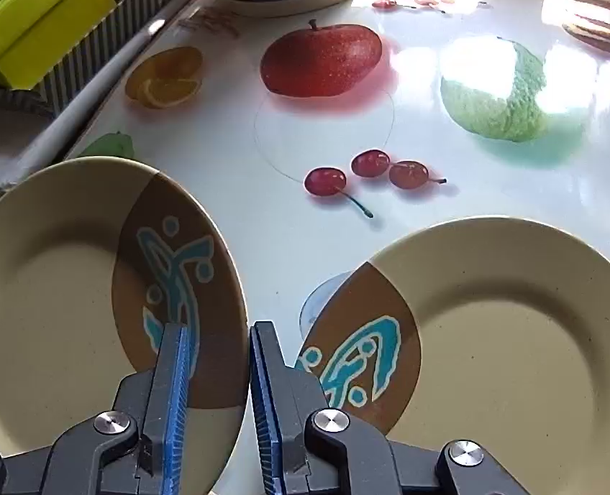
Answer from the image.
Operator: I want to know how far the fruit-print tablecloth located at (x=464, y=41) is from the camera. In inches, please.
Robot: around 10.0 in
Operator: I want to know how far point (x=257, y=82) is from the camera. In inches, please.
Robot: around 10.8 in
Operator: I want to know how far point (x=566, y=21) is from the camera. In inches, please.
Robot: around 9.7 in
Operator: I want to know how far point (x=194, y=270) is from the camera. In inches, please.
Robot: around 5.1 in
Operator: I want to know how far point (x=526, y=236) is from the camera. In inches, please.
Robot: around 6.4 in
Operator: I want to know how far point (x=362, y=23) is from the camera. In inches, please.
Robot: around 11.2 in
